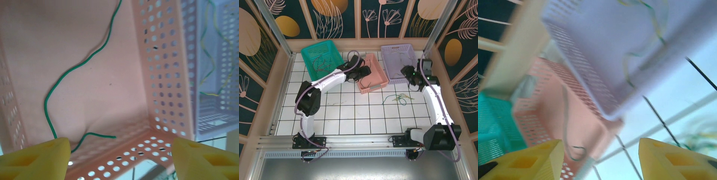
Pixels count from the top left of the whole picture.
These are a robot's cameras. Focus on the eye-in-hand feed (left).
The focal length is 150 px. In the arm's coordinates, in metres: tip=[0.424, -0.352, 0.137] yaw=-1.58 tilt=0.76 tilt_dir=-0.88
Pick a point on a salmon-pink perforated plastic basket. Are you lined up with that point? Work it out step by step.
Salmon-pink perforated plastic basket: pixel (164, 75)
Going straight down, the gripper lands at: (65, 116)
Offset right in the image: about 0.134 m
Offset up in the image: about 0.057 m
Image right, in the arm's axes = (cos(yaw), sin(yaw)) = (cos(-1.58), sin(-1.58)) = (-0.009, -1.000)
Image up, in the arm's axes = (-sin(yaw), cos(yaw)) = (1.000, -0.009)
Move = offset right * image right + offset up * image up = 0.134 * (-0.009, -1.000) + 0.057 * (1.000, -0.009) = (0.056, -0.135) m
Target = tip + move = (0.424, -0.352) + (0.056, -0.135) = (0.480, -0.487) m
Distance to move = sqrt(0.056^2 + (-0.135)^2) = 0.146 m
Lined up (within 0.02 m)? 0.146 >= 0.02, so no
